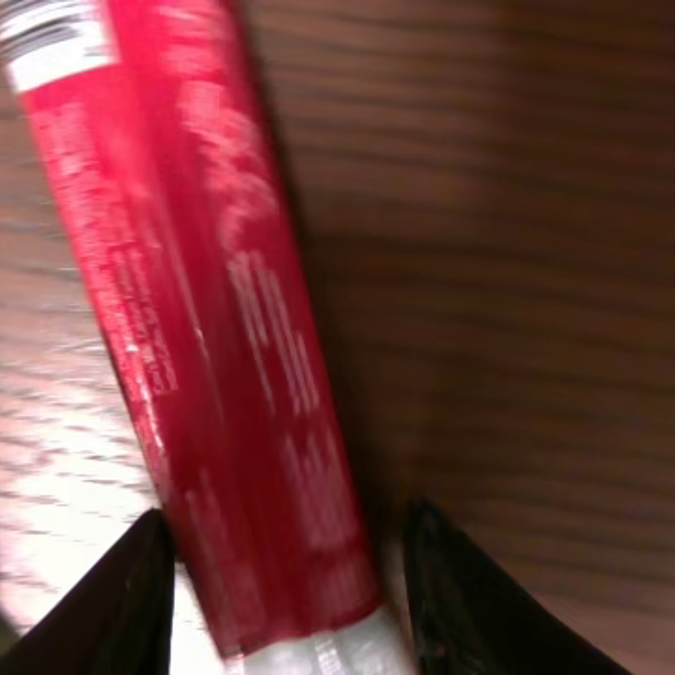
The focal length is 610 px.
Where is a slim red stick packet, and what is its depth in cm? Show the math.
Location: (126, 66)
Edge pixels: (115, 363), (308, 304)
Size in the image = sqrt((308 - 115)^2 + (363 - 304)^2) = 202 px
Real size: about 2.8 cm
Depth = focal length * real size / size in the image = 610 * 2.8 / 202 = 8.5 cm
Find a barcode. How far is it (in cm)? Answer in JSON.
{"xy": [51, 30], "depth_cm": 7.9}
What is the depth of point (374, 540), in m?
0.098
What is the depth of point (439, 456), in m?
0.095
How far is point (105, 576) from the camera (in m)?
0.071
